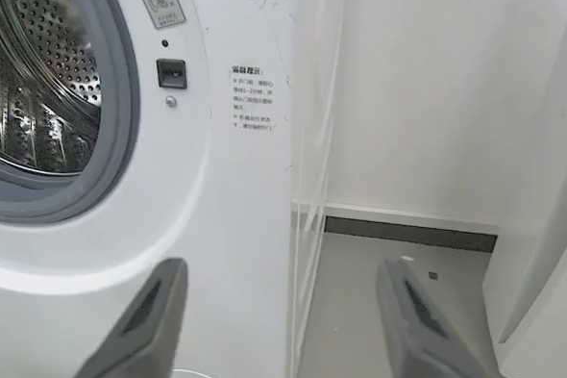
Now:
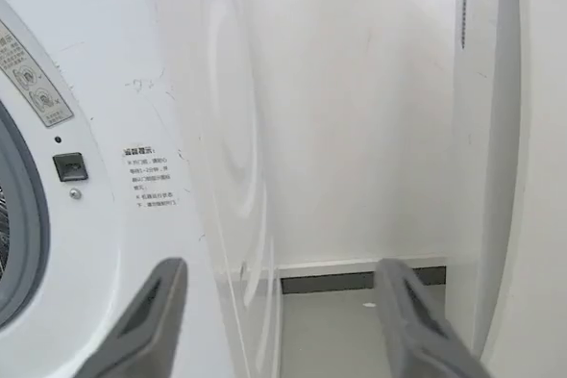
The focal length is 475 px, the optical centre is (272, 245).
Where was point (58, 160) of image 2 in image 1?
[160, 64]
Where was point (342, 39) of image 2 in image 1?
out of view
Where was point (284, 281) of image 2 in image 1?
[329, 219]
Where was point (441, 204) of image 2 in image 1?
[506, 171]
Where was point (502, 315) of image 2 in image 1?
[548, 296]
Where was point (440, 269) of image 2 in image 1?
[491, 238]
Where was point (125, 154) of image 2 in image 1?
[232, 71]
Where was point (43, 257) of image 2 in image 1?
[126, 158]
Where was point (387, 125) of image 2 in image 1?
[472, 79]
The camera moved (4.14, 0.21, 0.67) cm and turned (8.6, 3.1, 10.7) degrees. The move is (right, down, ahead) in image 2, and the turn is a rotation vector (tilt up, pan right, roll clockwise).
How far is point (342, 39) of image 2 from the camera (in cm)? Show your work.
In image 1: out of view, so can't triangulate
Depth by eye ≈ 77.4 cm
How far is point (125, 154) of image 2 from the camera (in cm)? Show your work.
In image 1: (232, 71)
Lens distortion: small
Corrected for the turn = (232, 71) rotated by (-8.6, -3.1, -10.7) degrees = (184, 159)
Disparity in x = 184 − 125 = 59 px
Pixels from centre = 184 − 272 = -88 px
Depth = (focal length × move right − pixels from centre × move ahead) / disparity = (475 × 4.14 − (-88) × 0.67) / 59 = (1966.5 − (-58.96)) / 59 = 2025.46 / 59 = 34.3 cm
